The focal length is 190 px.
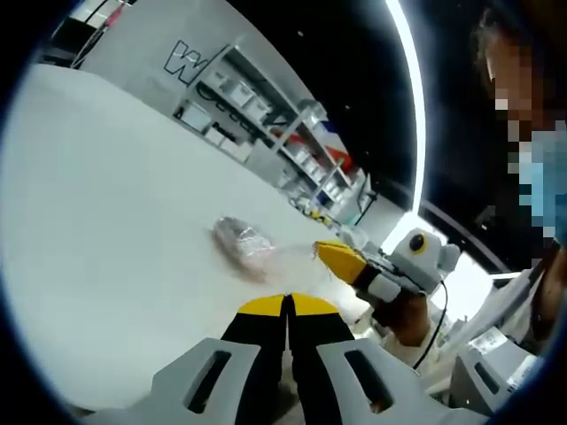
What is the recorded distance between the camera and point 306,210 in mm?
1165

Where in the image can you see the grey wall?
(142, 44)

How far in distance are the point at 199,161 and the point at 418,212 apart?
568.3 centimetres

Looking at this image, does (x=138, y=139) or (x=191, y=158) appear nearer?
(x=138, y=139)

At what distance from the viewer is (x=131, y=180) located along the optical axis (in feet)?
0.453

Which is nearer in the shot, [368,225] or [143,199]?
[143,199]

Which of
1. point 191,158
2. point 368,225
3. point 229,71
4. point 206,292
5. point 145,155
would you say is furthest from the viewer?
point 368,225

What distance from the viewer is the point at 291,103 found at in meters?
2.469

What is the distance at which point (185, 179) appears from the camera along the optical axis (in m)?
0.259

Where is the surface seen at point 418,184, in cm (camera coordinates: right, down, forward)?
(275.3, -58.9, 318.0)

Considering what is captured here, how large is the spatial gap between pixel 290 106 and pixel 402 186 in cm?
368.4

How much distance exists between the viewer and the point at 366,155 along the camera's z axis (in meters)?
4.299

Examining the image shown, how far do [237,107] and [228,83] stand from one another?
1.421ft

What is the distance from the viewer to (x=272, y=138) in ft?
8.483

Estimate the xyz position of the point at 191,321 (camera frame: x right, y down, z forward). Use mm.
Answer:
(-49, 57, 78)

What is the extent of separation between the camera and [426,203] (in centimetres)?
393.0

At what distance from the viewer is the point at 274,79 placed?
102.15 inches

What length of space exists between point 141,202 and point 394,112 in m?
3.254
